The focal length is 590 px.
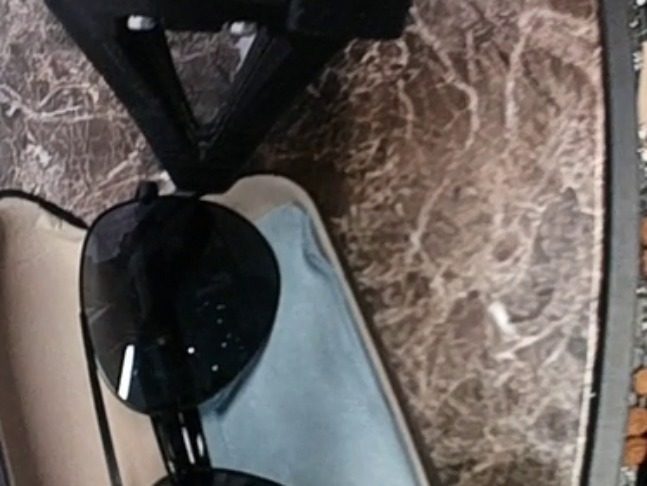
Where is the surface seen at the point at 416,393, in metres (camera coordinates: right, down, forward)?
(0.024, 0.040, 0.154)

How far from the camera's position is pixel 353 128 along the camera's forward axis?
17.4 centimetres

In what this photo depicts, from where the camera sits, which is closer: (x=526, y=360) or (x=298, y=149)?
(x=526, y=360)

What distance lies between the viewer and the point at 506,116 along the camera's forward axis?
162 millimetres

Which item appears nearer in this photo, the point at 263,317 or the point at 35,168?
the point at 263,317

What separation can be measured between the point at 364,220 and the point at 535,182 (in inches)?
1.94

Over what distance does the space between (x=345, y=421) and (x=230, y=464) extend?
0.105 ft

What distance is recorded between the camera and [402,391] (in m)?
0.15

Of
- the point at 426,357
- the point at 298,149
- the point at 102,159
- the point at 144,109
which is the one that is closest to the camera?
the point at 144,109

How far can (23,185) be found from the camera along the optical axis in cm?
20.8

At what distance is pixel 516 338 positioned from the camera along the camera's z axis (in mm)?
149

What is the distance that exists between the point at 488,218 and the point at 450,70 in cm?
4.7

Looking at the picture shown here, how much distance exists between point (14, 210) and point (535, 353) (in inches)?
5.43

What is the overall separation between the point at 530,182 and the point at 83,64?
169mm

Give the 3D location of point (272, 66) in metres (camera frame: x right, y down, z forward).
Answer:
(-0.011, -0.038, 0.125)

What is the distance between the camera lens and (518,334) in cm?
14.9

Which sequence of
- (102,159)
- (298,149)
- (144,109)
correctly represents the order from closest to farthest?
(144,109), (298,149), (102,159)

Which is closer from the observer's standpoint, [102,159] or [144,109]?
[144,109]

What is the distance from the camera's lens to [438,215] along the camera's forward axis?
0.16 meters

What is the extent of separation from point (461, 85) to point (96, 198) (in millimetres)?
127

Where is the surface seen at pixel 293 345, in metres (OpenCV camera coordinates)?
(-0.008, 0.027, 0.156)

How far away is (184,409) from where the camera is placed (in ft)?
0.47

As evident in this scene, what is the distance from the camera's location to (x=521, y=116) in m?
0.16
